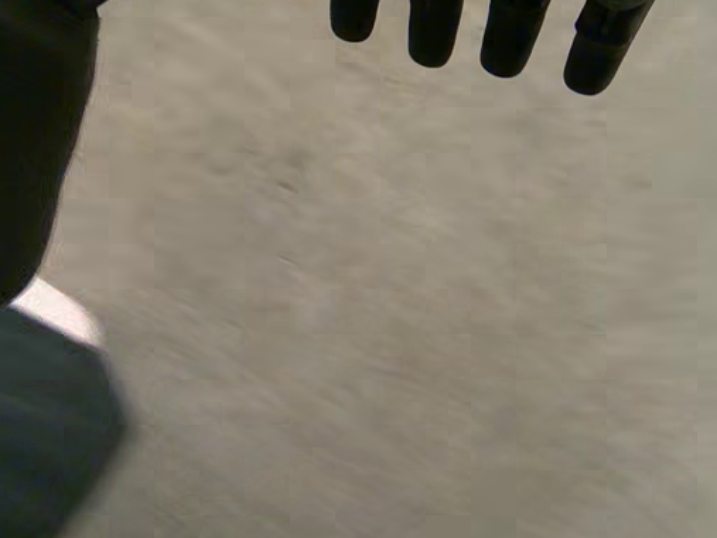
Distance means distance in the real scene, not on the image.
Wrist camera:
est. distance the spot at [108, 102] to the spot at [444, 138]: 0.353 m
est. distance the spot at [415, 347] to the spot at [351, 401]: 0.104 m
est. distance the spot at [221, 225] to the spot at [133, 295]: 0.125 m
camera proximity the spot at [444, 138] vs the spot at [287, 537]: the spot at [444, 138]
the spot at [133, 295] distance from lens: 0.606 m
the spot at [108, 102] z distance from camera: 0.540 m
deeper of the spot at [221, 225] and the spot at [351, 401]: the spot at [351, 401]
